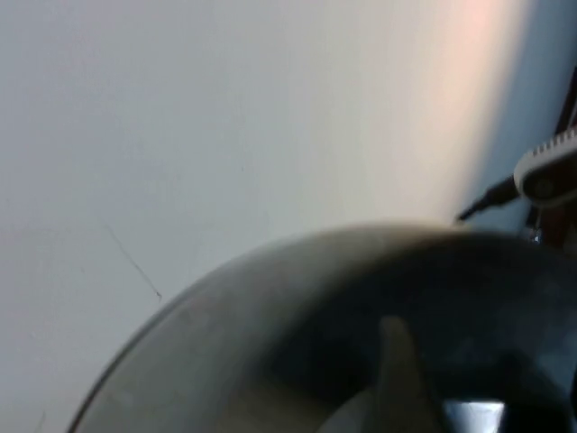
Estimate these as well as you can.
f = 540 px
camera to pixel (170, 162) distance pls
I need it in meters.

0.524

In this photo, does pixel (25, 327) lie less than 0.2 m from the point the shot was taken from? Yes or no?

No

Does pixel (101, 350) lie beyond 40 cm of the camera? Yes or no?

Yes

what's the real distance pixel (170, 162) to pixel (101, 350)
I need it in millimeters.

193

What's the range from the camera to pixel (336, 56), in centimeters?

67.9

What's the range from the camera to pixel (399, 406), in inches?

3.1

